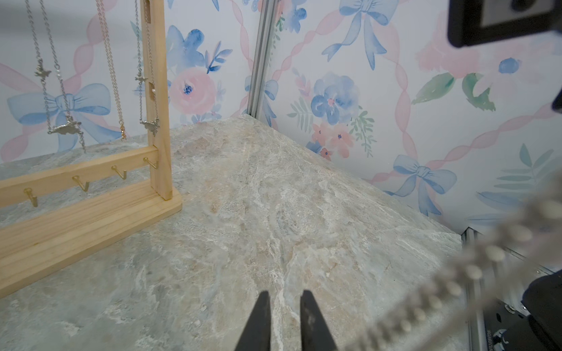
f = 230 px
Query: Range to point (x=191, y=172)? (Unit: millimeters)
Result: 470 millimeters
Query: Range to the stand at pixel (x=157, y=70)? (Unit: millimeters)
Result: 285 millimeters
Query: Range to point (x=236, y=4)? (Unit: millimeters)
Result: 602 millimeters
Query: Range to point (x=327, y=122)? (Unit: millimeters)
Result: 689 millimeters
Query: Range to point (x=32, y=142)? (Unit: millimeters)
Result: 414 millimeters
